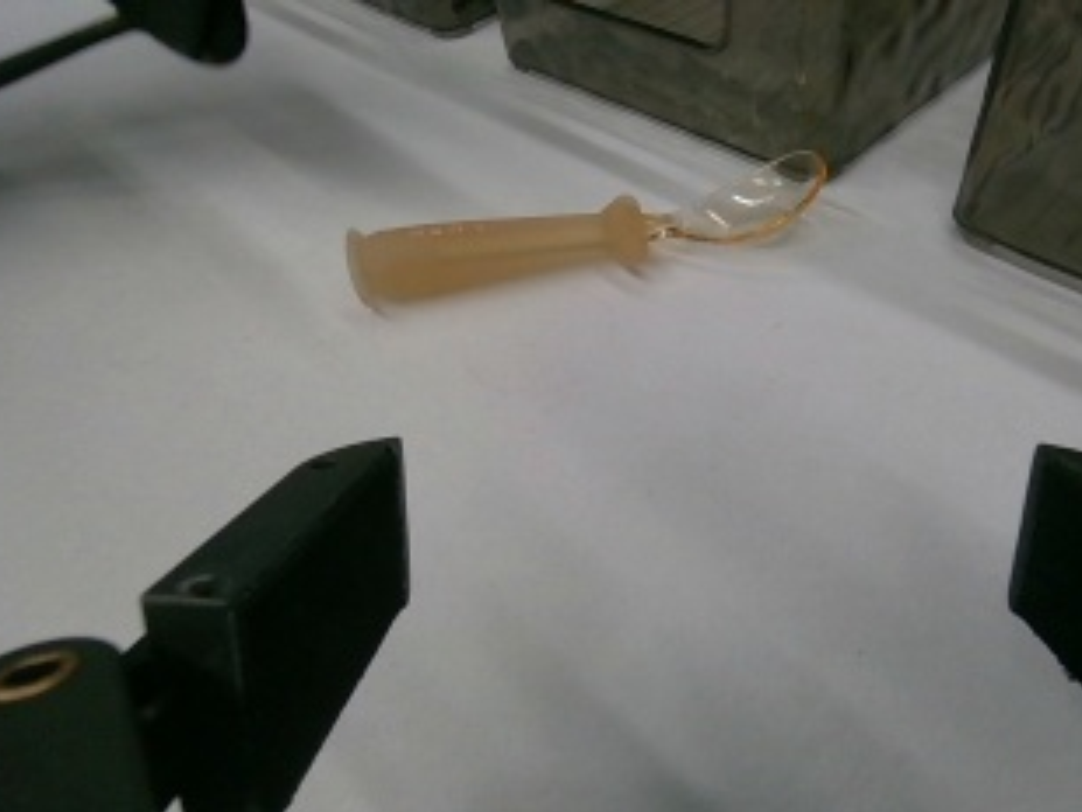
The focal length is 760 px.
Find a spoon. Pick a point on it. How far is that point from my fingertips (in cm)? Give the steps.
Where the fingertips would meet: at (693, 464), depth: about 11.2 cm
Spoon: at (418, 260), depth: about 20.1 cm
Ahead = object depth - fingertip depth = 20.1 - 11.2 = 8.9 cm
Right of the fingertips: about -6.6 cm
Down from the fingertips: about -4.9 cm
Total distance = sqrt(ahead^2 + right^2 + down^2) = sqrt(8.9^2 + (-6.6)^2 + (-4.9)^2) = 12.1 cm
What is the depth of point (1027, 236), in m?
0.19
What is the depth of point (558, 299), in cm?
20.4
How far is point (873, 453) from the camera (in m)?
0.16
